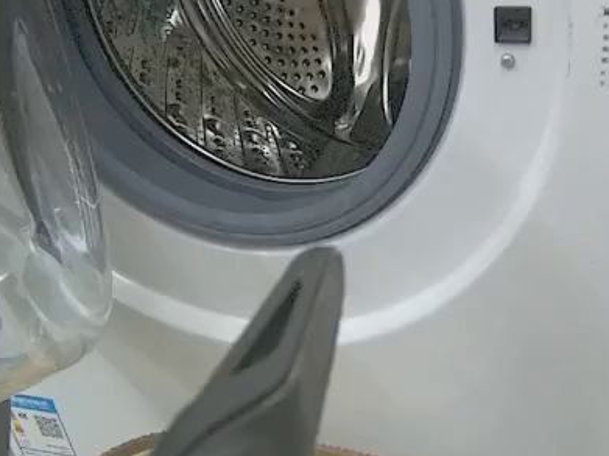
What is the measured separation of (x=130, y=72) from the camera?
2.237ft

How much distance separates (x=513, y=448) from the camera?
0.563m

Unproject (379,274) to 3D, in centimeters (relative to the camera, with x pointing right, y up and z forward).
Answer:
(5.4, -3.4, 55.7)

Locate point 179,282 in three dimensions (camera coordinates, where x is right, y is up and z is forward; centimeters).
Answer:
(-9.5, -4.3, 64.1)

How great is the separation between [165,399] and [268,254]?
181 millimetres

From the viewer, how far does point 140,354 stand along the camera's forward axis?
2.207 feet

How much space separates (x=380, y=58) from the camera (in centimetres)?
87.0

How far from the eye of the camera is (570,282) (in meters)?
0.475

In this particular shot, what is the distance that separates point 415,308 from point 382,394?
0.279 ft

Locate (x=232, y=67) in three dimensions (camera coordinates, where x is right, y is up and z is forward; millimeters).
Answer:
(-73, 172, 849)

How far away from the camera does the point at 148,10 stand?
718mm

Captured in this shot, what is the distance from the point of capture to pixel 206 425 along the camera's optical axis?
84 mm

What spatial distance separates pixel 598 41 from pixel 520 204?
0.119 meters

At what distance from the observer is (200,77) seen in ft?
2.633

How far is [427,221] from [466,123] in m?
0.079

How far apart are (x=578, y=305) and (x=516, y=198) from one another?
8.3 centimetres

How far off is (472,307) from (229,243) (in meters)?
0.196

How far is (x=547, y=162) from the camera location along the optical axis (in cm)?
44.8
